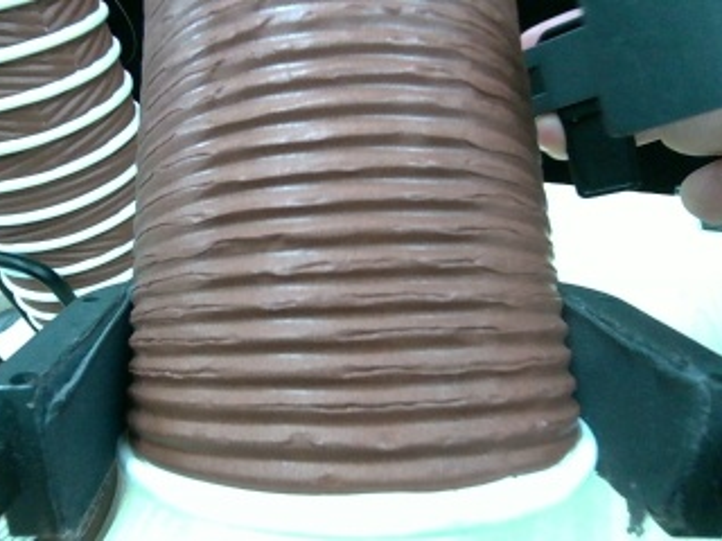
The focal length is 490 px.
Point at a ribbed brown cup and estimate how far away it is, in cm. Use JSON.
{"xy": [350, 361], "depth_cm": 5.9}
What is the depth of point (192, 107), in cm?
7.1
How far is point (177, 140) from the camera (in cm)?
7.3
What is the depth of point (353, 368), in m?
0.059
